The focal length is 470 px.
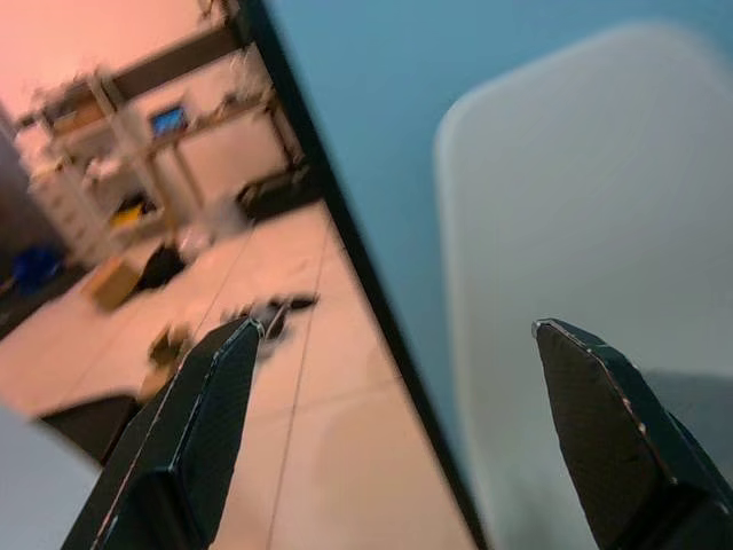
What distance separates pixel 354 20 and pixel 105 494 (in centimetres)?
37.4

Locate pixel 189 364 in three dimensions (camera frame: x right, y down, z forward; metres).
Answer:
(-0.033, 0.017, 0.085)

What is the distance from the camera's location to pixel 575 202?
1.234 feet

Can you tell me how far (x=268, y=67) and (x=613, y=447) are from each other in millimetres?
395

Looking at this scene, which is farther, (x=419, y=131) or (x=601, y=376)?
(x=419, y=131)

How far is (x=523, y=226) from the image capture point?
37.7 cm

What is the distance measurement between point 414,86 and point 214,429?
35.7 centimetres

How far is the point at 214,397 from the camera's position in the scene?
0.080 meters

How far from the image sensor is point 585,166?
1.217 ft

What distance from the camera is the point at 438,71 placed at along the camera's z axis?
1.232 feet

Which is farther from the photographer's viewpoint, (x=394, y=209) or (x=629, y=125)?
(x=394, y=209)

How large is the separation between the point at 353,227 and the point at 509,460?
24.9cm

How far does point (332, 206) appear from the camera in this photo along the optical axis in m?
0.447

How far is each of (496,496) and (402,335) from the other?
7.15 inches

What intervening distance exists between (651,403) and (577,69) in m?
0.353

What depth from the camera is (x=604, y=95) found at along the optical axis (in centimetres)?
36.1

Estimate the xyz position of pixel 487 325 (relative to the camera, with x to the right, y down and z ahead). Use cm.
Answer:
(9.7, 4.4, 38.4)

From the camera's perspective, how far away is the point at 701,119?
361mm

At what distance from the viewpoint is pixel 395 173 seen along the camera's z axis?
16.42 inches

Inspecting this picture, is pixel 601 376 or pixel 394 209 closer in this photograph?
pixel 601 376

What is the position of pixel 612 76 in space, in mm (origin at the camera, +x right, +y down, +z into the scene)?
(187, -151, 359)
